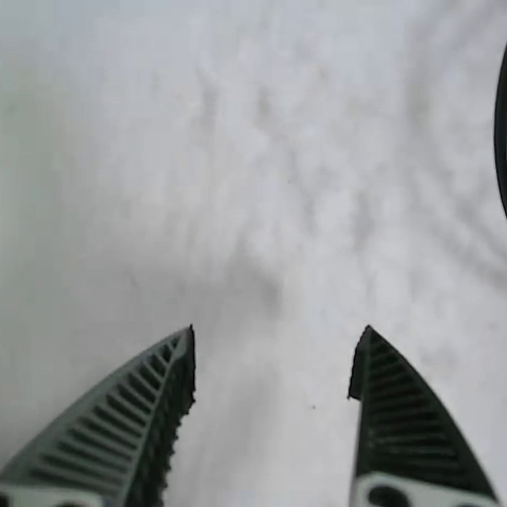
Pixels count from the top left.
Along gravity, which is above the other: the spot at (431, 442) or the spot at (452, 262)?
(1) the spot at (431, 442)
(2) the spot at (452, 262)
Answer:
1
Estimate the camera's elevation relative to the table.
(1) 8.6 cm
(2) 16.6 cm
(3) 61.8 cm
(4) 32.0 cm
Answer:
2
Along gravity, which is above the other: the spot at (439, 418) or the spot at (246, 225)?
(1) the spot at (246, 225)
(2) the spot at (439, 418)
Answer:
2
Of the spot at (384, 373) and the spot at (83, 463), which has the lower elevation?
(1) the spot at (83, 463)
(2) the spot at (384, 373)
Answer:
2
